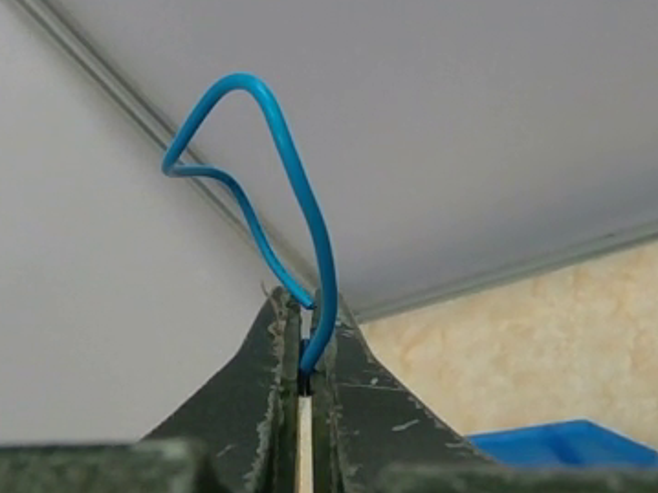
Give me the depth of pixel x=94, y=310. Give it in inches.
Roughly 35.3 inches.
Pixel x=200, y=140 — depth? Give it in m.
Roughly 1.046 metres.
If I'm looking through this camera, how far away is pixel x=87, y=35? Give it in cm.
Roughly 96.0 centimetres.
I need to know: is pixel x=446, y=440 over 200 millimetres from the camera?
Nope.
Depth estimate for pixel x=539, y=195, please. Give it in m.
Roughly 0.973 metres.
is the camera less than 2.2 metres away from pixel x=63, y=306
Yep.
